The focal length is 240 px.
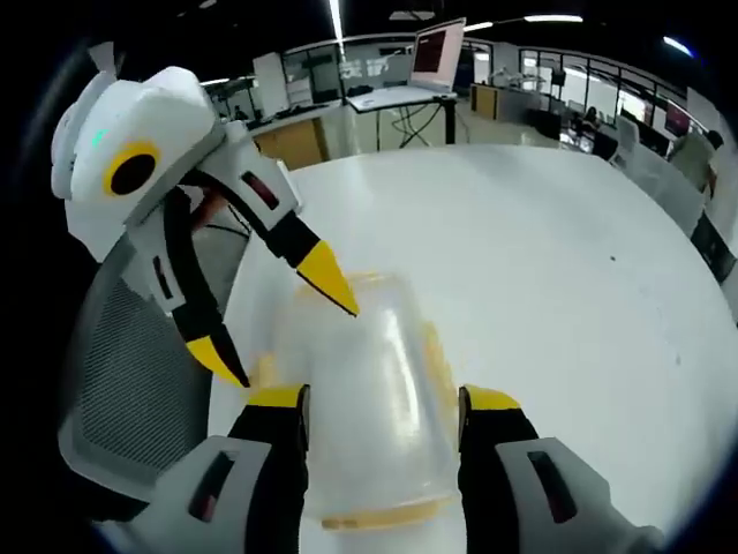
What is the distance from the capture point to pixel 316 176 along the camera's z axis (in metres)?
0.531

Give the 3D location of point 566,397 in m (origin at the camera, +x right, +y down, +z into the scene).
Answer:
(0.183, 0.113, 0.162)

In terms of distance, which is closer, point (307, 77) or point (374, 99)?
point (374, 99)

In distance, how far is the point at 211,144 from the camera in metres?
0.084

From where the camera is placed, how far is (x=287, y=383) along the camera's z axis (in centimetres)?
21.4

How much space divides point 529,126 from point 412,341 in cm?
541.5

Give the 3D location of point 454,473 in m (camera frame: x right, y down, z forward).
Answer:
(0.063, 0.156, 0.144)

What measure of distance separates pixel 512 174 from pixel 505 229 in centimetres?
23.4

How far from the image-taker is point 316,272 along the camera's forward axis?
0.420ft

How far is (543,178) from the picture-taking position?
446mm

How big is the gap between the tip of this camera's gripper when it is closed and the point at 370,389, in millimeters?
90

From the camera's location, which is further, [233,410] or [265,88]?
[265,88]

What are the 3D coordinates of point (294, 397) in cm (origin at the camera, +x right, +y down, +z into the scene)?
(-3.4, 4.8, 8.8)

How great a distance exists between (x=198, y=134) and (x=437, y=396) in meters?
0.244

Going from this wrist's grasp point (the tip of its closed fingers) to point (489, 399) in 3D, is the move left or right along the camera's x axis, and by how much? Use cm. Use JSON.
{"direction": "right", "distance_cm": 3.5}

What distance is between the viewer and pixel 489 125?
330.4cm

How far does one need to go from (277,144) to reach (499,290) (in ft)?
6.501

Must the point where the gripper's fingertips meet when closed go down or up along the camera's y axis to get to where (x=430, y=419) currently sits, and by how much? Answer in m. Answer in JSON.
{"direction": "down", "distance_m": 0.063}

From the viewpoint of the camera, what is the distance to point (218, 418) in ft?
0.616

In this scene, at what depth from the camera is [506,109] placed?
3.297m

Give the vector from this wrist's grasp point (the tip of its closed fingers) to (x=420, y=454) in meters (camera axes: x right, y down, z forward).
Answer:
(0.024, 0.087, 0.033)

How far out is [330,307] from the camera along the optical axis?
0.271 m

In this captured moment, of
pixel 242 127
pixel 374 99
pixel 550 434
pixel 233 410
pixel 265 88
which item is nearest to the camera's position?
pixel 242 127

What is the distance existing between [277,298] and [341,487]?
0.749ft

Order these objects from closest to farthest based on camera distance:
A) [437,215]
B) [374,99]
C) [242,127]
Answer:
[242,127] → [437,215] → [374,99]

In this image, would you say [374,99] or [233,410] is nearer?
[233,410]

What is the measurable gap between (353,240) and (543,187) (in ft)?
1.406
